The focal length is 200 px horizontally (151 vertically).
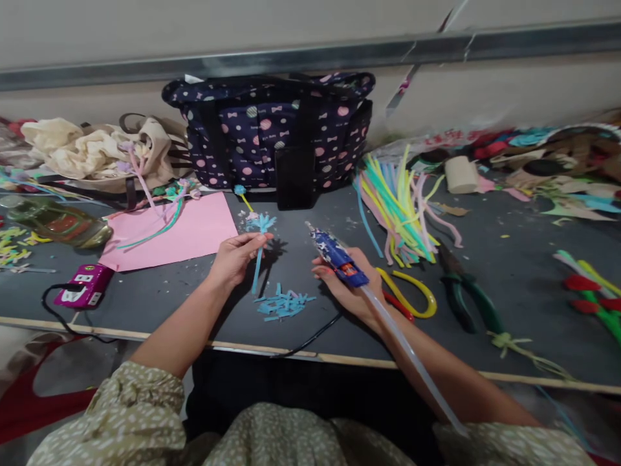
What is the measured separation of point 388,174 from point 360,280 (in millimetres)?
407

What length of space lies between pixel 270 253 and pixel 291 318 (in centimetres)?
15.5

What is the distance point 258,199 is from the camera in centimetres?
47.8

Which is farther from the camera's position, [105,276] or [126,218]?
[126,218]

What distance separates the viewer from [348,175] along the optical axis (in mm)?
532

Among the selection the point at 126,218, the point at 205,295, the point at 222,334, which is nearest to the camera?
the point at 205,295

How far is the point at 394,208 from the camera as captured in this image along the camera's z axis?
462 mm

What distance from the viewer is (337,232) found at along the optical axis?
45.2cm

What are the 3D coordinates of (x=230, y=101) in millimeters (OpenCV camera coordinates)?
(-127, -279, 306)

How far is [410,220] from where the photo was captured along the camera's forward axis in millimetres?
442

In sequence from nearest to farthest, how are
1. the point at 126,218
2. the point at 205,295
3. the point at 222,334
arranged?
the point at 205,295 < the point at 222,334 < the point at 126,218

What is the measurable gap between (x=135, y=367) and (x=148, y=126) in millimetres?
577

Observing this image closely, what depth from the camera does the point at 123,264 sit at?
0.33 metres

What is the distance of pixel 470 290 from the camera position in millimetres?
411

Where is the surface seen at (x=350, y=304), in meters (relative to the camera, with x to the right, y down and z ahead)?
(0.047, 0.122, 0.285)

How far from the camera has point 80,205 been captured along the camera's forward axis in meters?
0.41

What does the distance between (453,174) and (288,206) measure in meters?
0.39

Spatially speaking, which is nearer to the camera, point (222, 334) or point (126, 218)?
point (222, 334)

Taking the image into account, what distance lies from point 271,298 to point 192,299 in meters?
0.14

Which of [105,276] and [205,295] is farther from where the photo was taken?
[105,276]

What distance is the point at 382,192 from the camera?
0.49 m

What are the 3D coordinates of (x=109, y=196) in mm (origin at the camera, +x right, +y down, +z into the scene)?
(-535, -131, 431)

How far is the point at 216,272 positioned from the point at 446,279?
0.39 metres
